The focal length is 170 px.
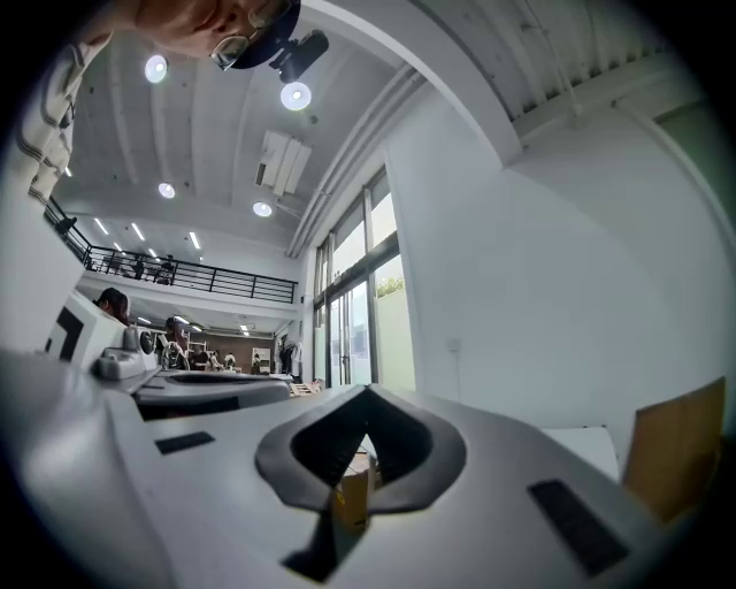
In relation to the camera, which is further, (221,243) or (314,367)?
(221,243)

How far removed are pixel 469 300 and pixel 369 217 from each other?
249.2cm

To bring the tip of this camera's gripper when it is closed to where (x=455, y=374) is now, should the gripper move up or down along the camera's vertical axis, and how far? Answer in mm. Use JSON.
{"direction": "down", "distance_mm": 495}

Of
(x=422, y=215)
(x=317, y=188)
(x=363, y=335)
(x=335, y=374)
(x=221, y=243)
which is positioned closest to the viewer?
(x=422, y=215)

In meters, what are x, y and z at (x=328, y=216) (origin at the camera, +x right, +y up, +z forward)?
(-1.024, 1.972, 4.074)

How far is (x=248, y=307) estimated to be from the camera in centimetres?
447.0

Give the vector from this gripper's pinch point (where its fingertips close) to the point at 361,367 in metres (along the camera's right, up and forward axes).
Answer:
(-0.105, -1.024, 2.372)

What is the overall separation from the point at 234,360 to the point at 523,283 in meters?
9.03

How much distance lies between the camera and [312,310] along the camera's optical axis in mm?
4500

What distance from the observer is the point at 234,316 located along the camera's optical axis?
5196mm

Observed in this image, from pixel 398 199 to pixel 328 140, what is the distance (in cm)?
267.6

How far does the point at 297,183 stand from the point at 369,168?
196.7 cm

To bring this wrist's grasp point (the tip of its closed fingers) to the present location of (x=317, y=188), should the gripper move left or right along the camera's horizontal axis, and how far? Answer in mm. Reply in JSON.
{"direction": "left", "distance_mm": 1158}

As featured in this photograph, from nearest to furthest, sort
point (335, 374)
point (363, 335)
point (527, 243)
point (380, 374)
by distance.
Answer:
point (527, 243), point (380, 374), point (363, 335), point (335, 374)

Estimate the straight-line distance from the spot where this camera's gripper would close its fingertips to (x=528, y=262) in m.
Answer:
1.20

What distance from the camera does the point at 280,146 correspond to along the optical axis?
2.80 meters

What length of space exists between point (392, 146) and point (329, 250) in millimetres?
2790

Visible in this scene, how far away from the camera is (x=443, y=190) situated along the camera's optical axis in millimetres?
1384

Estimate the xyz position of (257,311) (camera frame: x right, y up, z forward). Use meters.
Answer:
(-3.295, -0.462, 4.580)

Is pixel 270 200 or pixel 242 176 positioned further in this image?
pixel 270 200

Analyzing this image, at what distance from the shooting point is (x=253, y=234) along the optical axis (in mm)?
4998

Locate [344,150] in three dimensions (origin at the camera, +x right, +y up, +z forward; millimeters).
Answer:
(-470, 2758, 2714)

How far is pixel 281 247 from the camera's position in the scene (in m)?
5.46

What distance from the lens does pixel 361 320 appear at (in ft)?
8.82

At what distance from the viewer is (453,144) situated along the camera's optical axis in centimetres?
130.3

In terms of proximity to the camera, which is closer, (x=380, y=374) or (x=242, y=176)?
(x=380, y=374)

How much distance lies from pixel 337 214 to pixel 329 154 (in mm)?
1421
